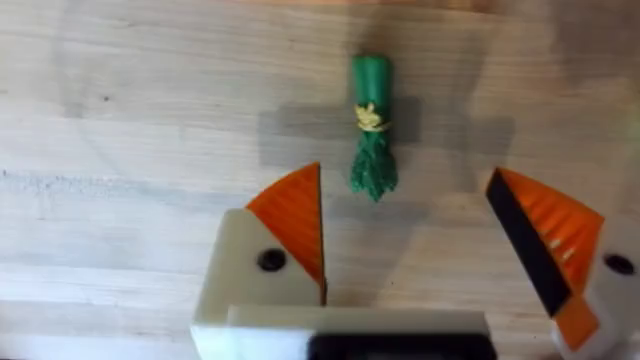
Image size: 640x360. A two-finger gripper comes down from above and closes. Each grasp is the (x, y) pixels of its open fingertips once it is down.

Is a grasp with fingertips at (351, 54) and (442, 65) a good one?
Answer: No

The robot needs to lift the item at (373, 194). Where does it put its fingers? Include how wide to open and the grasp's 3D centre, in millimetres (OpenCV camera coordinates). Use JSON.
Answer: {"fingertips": [[339, 126], [402, 125]], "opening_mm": 45, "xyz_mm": [38, -41, 260]}

